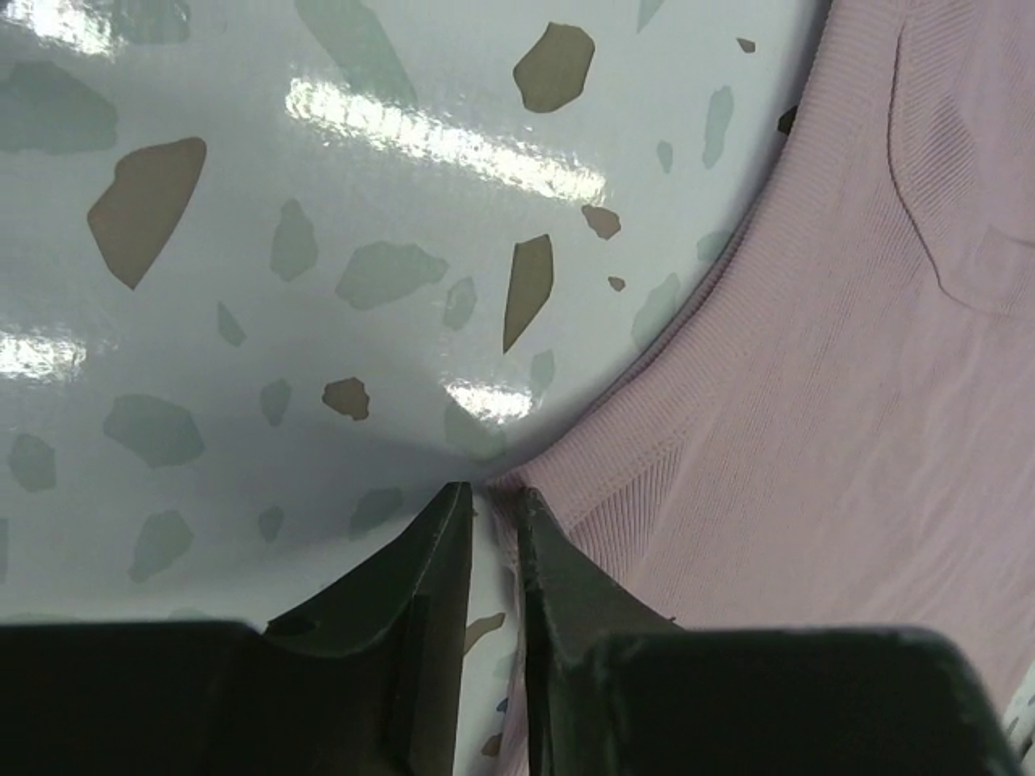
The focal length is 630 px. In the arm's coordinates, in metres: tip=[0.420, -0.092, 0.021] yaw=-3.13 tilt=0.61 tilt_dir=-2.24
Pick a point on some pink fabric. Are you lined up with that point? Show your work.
Pink fabric: pixel (814, 456)
Where the gripper would land, going straight down: (481, 481)
Error right in the picture ≈ 0.117 m
Error up in the picture ≈ -0.018 m (as if seen from straight overhead; perspective puts the point's pixel above the landing spot)
Picture right, in the arm's axes = (cos(yaw), sin(yaw)) = (cos(-3.13), sin(-3.13)) = (-1.000, -0.012)
Picture up, in the arm's axes = (-sin(yaw), cos(yaw)) = (0.012, -1.000)
Move = error right × picture right + error up × picture up = 0.117 × (-1.000, -0.012) + (-0.018) × (0.012, -1.000) = (-0.117, 0.017) m
New position = tip + move = (0.420, -0.092) + (-0.117, 0.017) = (0.303, -0.075) m
Distance to move = √((-0.117)² + 0.017²) = 0.118 m
Lined up (within 0.02 m)? 0.118 ≥ 0.02, so no
